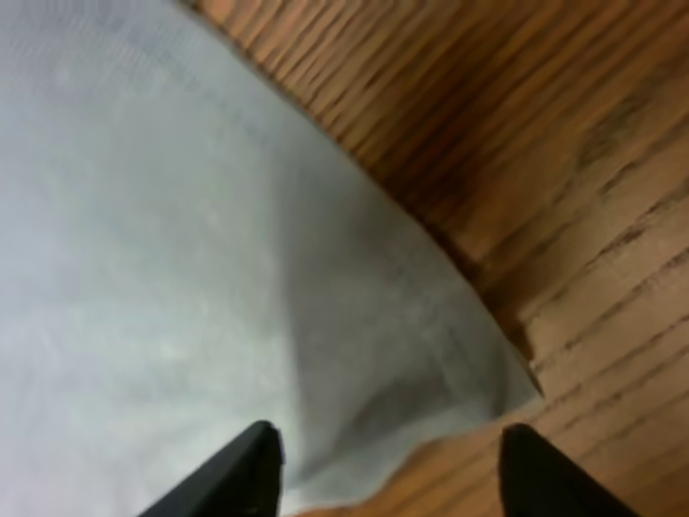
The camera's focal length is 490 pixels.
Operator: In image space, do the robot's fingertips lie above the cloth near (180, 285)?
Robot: no
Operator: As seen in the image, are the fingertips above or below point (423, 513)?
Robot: above
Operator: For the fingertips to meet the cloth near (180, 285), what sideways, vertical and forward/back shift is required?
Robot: 4.8 cm left / 2.1 cm up / 2.8 cm forward
